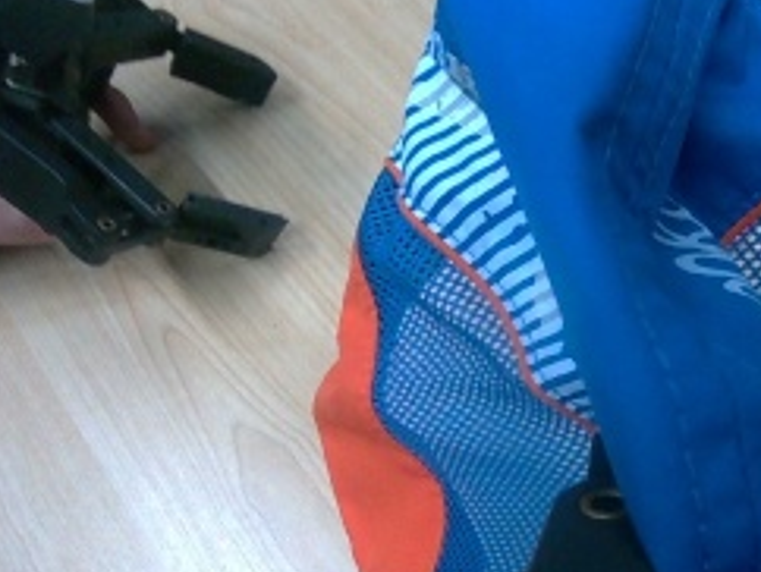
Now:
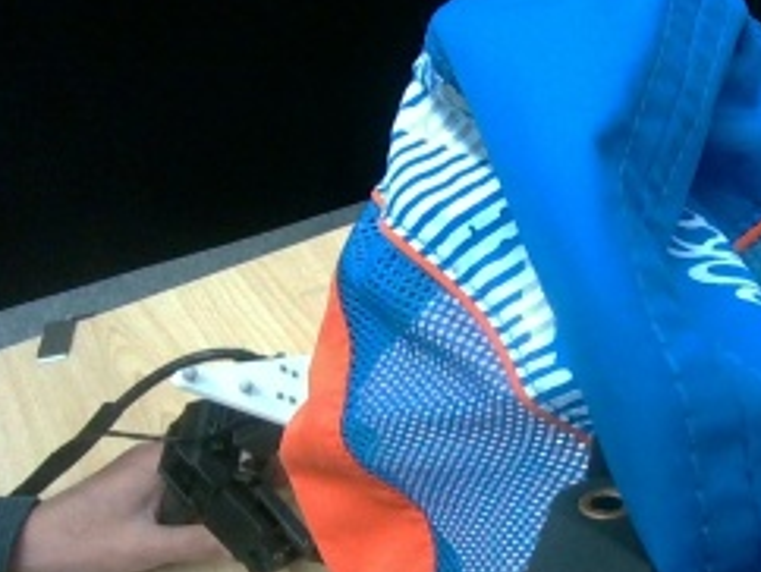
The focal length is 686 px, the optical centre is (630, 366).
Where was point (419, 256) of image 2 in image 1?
moved
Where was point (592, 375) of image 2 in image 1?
moved
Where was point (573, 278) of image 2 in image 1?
moved
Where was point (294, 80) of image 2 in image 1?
out of view
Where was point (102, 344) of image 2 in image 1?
out of view
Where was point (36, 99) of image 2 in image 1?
out of view
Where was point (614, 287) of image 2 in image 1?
moved
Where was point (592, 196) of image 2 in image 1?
moved
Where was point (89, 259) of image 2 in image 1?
out of view
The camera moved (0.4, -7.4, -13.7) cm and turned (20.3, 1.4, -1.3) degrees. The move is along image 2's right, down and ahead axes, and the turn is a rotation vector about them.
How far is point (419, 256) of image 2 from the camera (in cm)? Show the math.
Same point in image 1: it moved, so can't triangulate
Depth ≈ 11.1 cm
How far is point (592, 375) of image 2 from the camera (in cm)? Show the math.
Same point in image 1: it moved, so can't triangulate
Depth ≈ 7.5 cm
